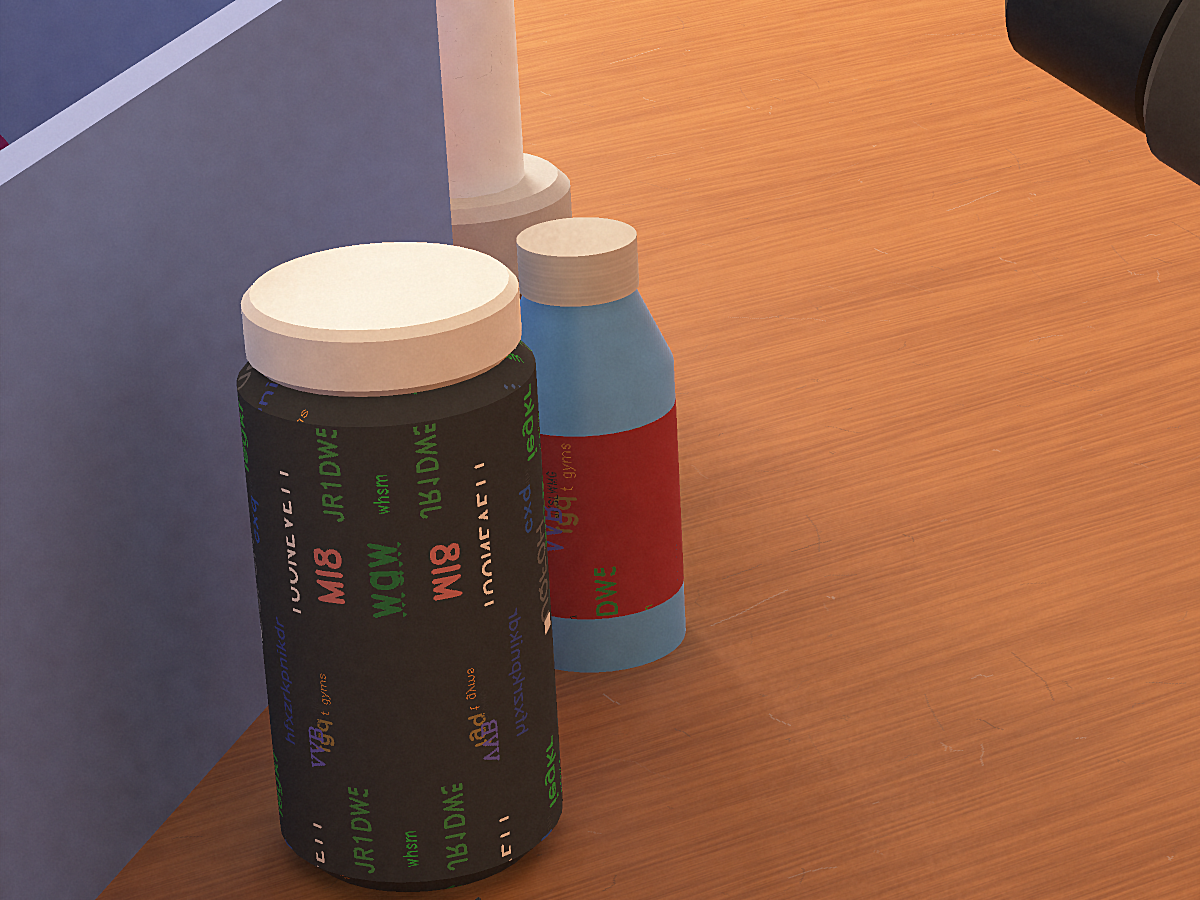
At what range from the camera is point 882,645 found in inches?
33.29

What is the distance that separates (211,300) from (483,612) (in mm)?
118

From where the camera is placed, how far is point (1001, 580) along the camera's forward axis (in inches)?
34.58

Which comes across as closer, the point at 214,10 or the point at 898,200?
the point at 214,10

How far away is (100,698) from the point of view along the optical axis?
741mm

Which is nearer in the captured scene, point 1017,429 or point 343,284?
point 343,284

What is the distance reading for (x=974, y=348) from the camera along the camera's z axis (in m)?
1.04

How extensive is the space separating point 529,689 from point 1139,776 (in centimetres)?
15.0

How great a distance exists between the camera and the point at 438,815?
72.8 centimetres

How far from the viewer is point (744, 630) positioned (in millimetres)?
858

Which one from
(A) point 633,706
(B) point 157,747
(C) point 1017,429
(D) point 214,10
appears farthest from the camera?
(C) point 1017,429

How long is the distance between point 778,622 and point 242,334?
16.4 cm

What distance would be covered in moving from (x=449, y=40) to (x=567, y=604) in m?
0.30

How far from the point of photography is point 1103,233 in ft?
3.72

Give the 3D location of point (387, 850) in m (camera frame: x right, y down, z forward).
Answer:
(-0.047, 0.089, 0.731)

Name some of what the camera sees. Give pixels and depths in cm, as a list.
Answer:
- bottle [603, 446]: 81.6 cm

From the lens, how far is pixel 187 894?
0.75 m

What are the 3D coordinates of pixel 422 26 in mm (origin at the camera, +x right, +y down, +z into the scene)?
(-48, -115, 899)
